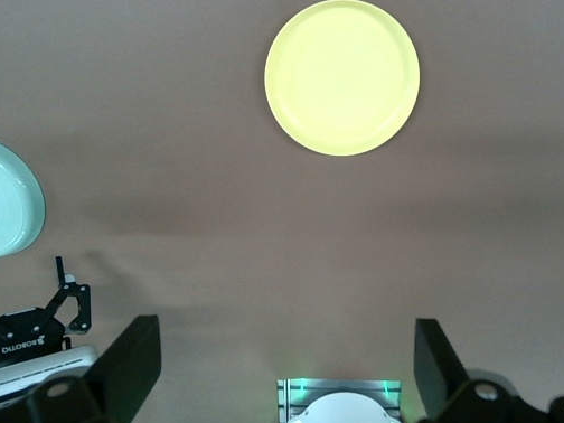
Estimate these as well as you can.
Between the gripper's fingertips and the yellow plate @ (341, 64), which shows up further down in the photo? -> The gripper's fingertips are further down in the photo.
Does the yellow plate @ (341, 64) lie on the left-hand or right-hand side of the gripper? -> Pretty sure it's right.
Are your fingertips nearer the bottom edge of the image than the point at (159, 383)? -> No.
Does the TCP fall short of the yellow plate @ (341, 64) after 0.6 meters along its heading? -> no
